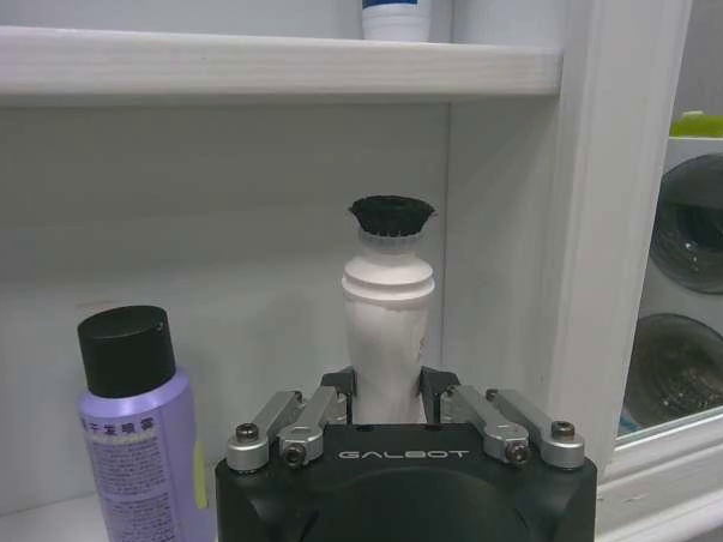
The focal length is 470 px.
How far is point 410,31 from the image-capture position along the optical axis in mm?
218

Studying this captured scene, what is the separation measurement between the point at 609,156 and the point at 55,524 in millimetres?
320

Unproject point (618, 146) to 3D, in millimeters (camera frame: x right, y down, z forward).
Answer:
(100, -48, 182)

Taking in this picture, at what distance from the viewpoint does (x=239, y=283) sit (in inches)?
10.32

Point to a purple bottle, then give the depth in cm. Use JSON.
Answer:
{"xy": [133, 443], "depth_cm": 18.8}

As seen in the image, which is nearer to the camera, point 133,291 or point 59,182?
point 59,182

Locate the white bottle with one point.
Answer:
(387, 306)

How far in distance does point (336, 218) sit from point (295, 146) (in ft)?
0.150

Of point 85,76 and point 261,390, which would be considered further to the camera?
point 261,390

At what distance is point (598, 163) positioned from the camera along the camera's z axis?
0.596 ft

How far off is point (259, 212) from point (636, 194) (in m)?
0.179

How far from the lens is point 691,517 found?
0.272 m

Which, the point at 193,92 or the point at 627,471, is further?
the point at 627,471

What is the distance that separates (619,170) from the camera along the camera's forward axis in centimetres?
18.6

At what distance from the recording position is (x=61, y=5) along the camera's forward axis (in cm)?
19.4

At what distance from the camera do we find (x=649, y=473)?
0.249 metres

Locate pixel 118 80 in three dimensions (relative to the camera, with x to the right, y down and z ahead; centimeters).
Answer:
(-7.5, -5.8, 14.5)

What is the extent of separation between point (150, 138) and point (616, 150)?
207 millimetres

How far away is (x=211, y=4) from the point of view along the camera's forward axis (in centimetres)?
21.2
